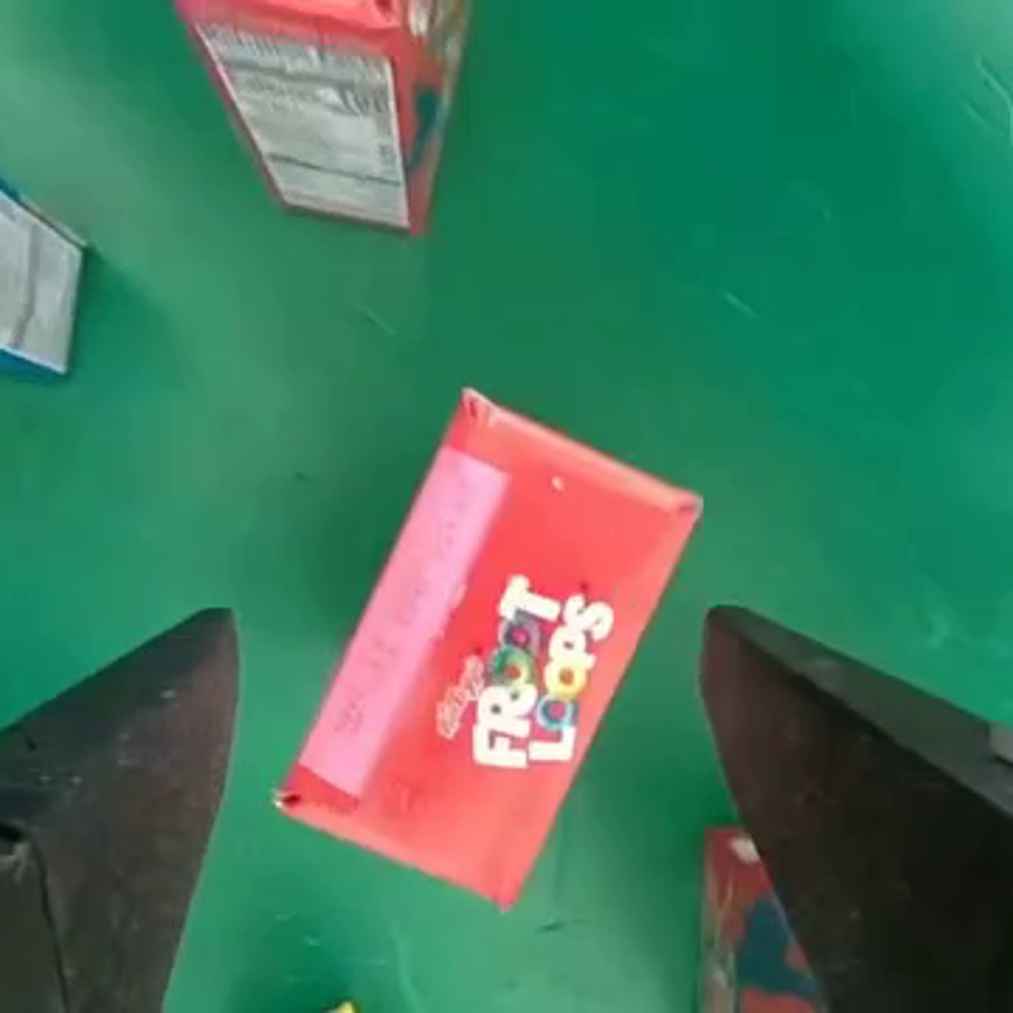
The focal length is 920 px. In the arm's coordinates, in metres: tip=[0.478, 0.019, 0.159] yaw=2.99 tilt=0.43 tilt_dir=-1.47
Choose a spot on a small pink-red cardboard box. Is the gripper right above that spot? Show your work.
Small pink-red cardboard box: pixel (493, 654)
Spot straight below the gripper: (497, 631)
Error right in the picture ~ -0.001 m
Error up in the picture ~ -0.003 m
Picture right, in the arm's axes = (cos(yaw), sin(yaw)) = (cos(2.99), sin(2.99)) = (-0.989, 0.151)
Picture up, in the arm's axes = (-sin(yaw), cos(yaw)) = (-0.151, -0.989)
Move = error right * picture right + error up * picture up = -0.001 * (-0.989, 0.151) + (-0.003) * (-0.151, -0.989) = (0.001, 0.003) m
Goal = tip + move = (0.478, 0.019) + (0.001, 0.003) = (0.479, 0.022) m
Length of the move = sqrt(0.001**2 + 0.003**2) = 0.003 m
Lined up (within 0.02 m)? 0.003 < 0.02, so yes
